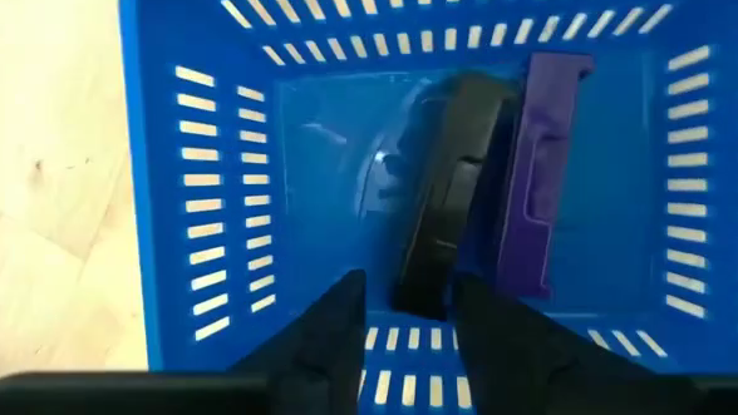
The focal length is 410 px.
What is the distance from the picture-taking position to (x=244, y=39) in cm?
11.6

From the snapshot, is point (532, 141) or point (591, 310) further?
point (591, 310)

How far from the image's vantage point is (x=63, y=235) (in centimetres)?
16.9

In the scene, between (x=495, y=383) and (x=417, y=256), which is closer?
(x=495, y=383)

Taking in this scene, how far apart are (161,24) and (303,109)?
0.182ft

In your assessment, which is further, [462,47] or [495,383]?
[462,47]

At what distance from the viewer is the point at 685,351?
114 mm

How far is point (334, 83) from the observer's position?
0.465ft

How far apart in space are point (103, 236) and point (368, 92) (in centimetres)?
12.3

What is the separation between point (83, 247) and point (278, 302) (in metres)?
0.092

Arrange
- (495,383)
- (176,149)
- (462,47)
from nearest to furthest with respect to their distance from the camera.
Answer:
(495,383)
(176,149)
(462,47)

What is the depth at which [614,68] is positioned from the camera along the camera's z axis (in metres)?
0.126

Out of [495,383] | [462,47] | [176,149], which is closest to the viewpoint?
[495,383]

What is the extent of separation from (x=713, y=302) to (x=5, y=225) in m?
0.260

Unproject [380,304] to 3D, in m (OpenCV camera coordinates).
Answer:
(0.004, 0.035, 0.145)

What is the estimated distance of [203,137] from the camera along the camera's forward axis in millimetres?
110

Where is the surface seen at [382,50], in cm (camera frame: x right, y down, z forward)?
(0.4, -4.8, 12.5)

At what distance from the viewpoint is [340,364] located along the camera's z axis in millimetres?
69

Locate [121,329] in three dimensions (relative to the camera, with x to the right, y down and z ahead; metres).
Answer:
(-0.103, 0.051, 0.167)

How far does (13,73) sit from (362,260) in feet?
0.540

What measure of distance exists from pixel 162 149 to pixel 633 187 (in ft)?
0.450

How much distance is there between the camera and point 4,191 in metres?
0.173

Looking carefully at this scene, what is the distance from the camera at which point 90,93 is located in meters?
0.162
